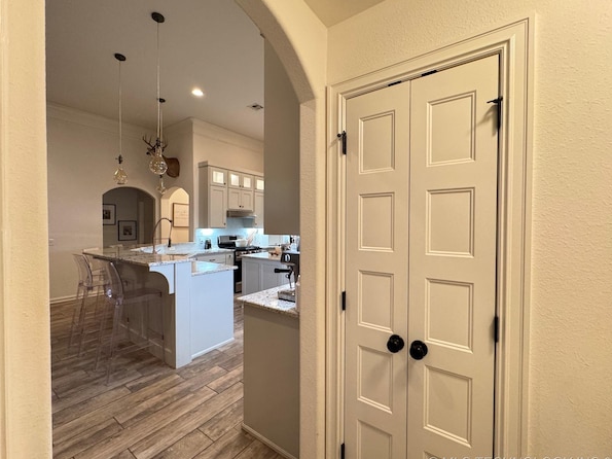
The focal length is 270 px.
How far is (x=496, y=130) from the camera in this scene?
1.04m

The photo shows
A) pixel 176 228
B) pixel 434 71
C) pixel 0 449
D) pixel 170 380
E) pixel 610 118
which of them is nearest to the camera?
pixel 0 449

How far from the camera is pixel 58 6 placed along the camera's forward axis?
260 cm

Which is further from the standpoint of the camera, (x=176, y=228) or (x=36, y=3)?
(x=176, y=228)

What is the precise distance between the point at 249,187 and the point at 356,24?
5.58 metres

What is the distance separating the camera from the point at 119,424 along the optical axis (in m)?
2.04

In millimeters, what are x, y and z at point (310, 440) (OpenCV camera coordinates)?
(23, 1163, 1459)

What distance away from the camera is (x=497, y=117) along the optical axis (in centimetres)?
104

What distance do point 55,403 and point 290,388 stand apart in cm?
215

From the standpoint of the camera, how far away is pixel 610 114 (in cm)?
87

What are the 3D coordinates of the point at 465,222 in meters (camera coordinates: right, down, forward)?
(0.66, -0.03, 1.10)

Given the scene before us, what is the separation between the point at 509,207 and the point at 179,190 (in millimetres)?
8150

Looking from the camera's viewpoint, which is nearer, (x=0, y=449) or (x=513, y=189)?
(x=0, y=449)

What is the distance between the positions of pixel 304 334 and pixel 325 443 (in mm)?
600

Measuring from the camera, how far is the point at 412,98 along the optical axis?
47.6 inches

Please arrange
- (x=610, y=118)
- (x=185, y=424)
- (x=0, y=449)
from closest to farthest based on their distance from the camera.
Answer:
(x=0, y=449), (x=610, y=118), (x=185, y=424)

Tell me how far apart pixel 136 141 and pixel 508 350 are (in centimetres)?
706

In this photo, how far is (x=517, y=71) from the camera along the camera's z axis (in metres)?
0.99

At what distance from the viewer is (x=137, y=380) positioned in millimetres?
2615

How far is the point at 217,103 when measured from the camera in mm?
4828

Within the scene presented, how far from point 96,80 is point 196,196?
7.96ft

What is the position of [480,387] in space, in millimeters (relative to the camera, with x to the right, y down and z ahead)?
(718, 648, 1079)

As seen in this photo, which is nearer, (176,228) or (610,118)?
(610,118)
